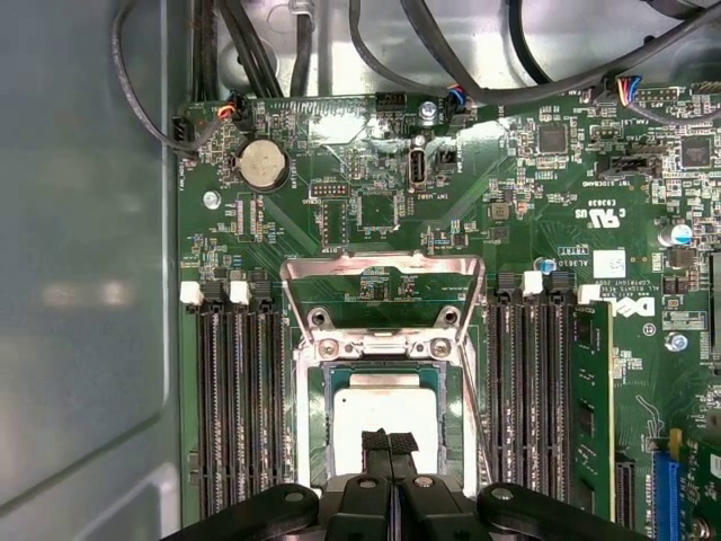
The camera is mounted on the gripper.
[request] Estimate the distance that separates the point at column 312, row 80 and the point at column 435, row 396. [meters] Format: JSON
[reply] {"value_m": 0.15}
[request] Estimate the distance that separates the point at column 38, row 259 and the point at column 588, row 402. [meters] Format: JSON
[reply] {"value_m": 0.19}
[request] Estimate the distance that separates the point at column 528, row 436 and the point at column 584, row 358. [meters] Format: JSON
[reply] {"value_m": 0.04}
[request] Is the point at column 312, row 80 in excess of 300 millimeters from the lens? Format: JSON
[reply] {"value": false}
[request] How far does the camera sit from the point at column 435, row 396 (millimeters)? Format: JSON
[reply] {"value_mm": 183}
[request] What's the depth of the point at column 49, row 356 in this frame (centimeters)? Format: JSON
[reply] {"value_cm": 13}
